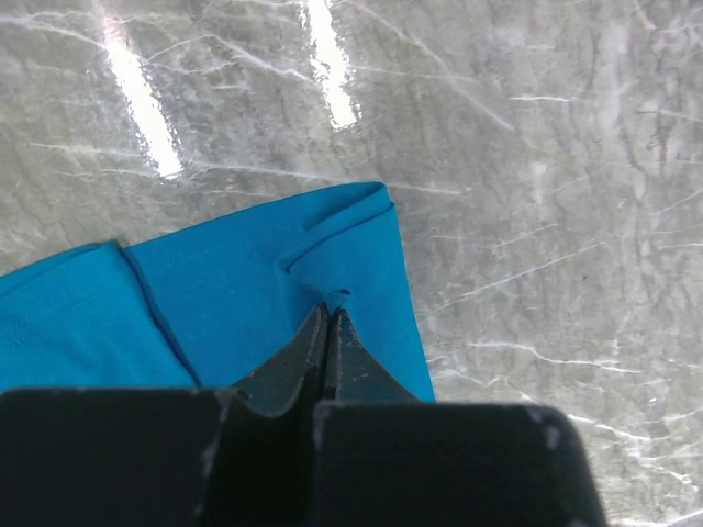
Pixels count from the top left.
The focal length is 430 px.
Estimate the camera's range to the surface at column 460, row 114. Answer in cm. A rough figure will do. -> Approximately 21 centimeters.
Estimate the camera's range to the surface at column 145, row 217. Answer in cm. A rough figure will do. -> Approximately 20 centimeters.
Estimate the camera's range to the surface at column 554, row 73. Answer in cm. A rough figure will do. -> Approximately 21 centimeters.
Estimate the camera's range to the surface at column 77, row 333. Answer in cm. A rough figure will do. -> Approximately 21 centimeters.
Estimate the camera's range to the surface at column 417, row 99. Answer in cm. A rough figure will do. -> Approximately 20 centimeters.
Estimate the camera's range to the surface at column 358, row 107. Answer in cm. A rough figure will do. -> Approximately 20 centimeters.
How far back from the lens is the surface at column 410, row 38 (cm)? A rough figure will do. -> Roughly 19 centimeters from the viewpoint.
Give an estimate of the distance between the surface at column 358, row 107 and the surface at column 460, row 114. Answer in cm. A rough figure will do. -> approx 5 centimeters
